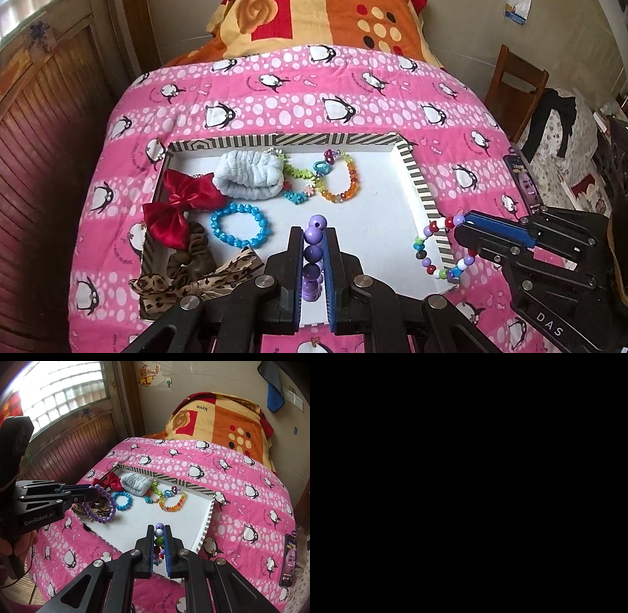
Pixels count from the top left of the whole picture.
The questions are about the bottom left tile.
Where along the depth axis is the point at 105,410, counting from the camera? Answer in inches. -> I'd say 19.2 in.
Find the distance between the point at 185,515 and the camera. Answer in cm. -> Approximately 28.1 cm.
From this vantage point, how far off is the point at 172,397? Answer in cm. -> Roughly 52.2 cm.
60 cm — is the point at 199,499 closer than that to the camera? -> yes
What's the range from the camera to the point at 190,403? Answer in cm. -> Somewhere near 44.6 cm.
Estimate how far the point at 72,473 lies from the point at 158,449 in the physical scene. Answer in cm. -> About 44.4 cm.
